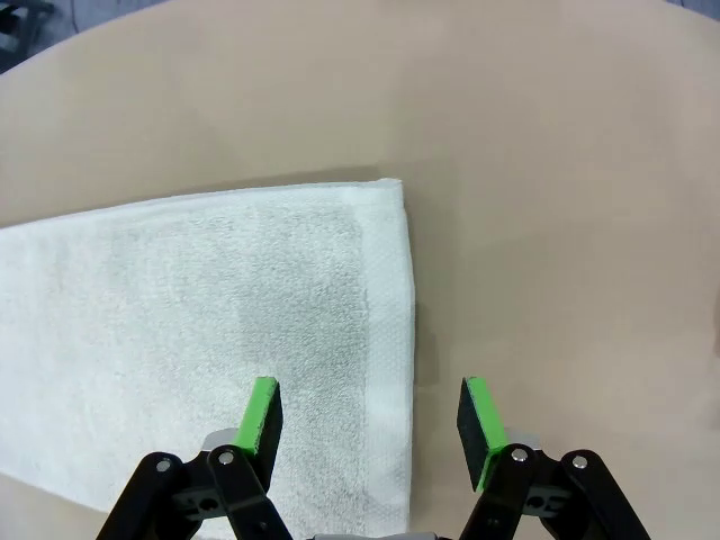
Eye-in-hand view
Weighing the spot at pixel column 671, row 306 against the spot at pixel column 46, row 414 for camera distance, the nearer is the spot at pixel column 671, row 306.
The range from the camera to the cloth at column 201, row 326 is 17 centimetres.
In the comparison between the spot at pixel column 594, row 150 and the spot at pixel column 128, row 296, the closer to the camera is the spot at pixel column 594, row 150.
